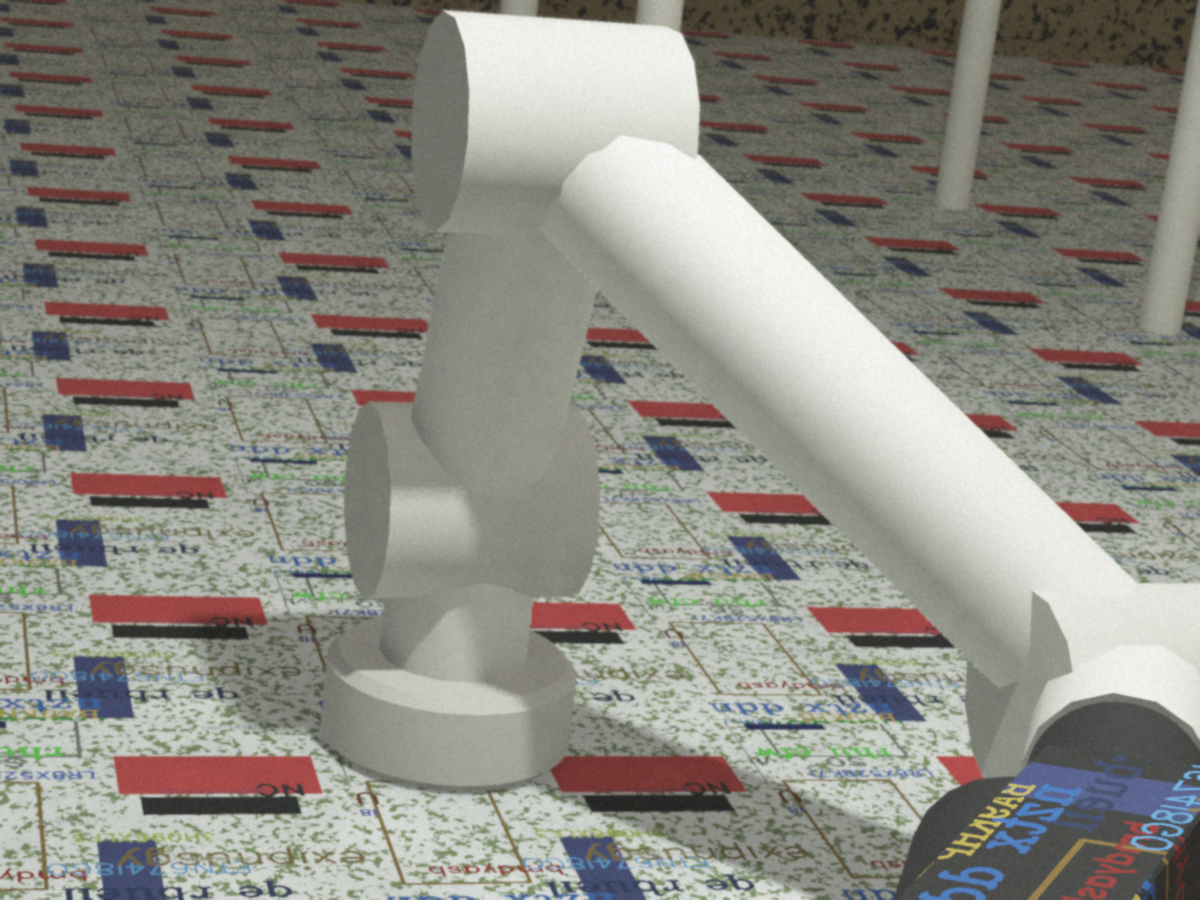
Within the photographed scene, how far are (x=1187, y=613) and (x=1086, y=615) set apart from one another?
3.4 centimetres

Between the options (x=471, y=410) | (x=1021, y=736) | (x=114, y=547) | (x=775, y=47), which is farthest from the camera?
(x=775, y=47)

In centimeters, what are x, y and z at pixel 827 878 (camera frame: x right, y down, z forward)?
(7.7, 14.5, 84.0)

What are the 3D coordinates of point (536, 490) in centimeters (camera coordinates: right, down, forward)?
(-2.2, 1.4, 85.6)

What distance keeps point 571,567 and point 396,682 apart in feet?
0.240

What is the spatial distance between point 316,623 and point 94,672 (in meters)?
0.105

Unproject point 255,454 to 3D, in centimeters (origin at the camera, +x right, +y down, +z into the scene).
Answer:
(-16.8, 0.2, 120.9)

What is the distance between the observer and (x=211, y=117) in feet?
6.715

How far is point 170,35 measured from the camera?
2440 millimetres

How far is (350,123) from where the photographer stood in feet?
6.867

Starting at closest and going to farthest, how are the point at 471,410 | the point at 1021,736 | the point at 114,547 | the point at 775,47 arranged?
the point at 1021,736 < the point at 471,410 < the point at 114,547 < the point at 775,47

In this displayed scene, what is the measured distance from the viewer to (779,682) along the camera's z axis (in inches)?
39.51

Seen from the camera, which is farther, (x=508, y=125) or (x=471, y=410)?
(x=471, y=410)

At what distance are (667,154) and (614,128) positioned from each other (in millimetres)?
19

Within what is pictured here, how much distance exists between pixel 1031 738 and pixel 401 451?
0.829 feet

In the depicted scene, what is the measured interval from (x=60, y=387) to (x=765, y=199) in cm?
83.1

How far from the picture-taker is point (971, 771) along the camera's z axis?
940mm

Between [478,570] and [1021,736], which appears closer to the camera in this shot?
[1021,736]

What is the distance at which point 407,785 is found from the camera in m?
0.872

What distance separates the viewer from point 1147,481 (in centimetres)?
134.0

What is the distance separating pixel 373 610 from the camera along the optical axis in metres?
1.028

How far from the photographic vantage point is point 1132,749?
648 millimetres
